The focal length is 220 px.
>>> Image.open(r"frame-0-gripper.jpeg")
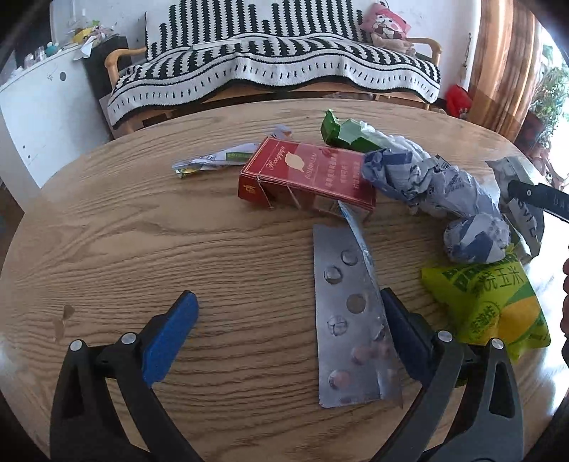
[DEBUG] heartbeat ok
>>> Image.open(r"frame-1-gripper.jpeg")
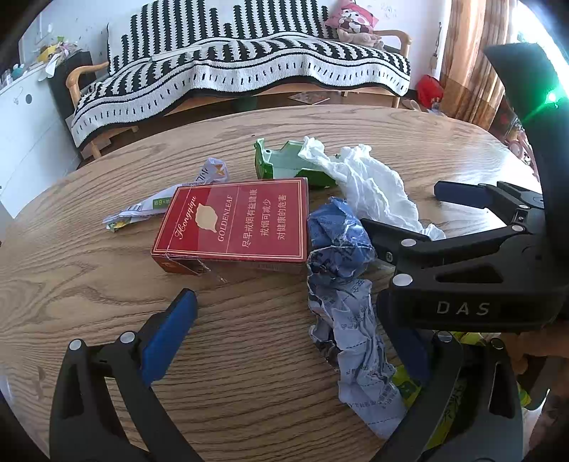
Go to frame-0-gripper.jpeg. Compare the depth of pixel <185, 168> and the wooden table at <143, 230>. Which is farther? Pixel <185, 168>
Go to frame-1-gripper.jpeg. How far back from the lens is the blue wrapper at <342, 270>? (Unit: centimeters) Roughly 9.3 cm
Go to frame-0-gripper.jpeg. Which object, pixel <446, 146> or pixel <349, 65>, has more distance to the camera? Pixel <349, 65>
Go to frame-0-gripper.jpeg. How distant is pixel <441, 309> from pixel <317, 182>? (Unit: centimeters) Roughly 11.6 cm
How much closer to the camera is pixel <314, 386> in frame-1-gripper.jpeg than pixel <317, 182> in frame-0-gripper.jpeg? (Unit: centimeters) 4.4 cm
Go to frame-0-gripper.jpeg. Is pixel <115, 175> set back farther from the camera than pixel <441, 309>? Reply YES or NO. YES
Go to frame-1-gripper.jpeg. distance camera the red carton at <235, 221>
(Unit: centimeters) Roughly 11.5 cm
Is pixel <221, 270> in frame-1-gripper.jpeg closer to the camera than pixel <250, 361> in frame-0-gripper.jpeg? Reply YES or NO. NO
